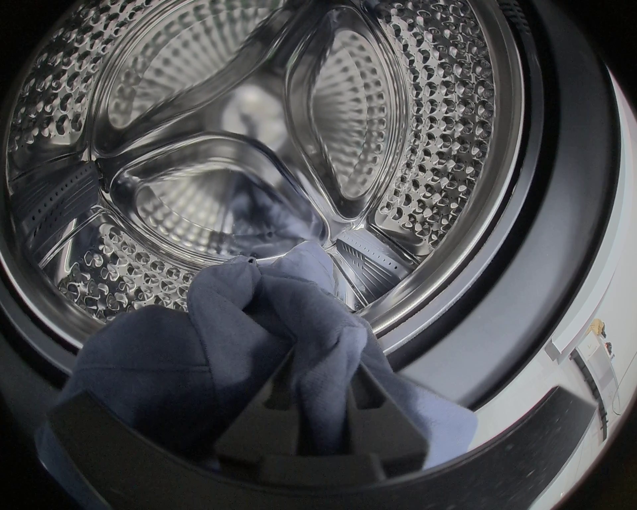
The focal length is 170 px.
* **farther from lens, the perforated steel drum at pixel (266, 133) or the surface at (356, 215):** The surface at (356, 215)
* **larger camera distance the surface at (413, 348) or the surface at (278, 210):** The surface at (278, 210)
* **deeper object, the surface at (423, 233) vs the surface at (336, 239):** The surface at (336, 239)
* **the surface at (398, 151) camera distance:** 26.7 cm
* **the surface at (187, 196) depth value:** 20.2 cm
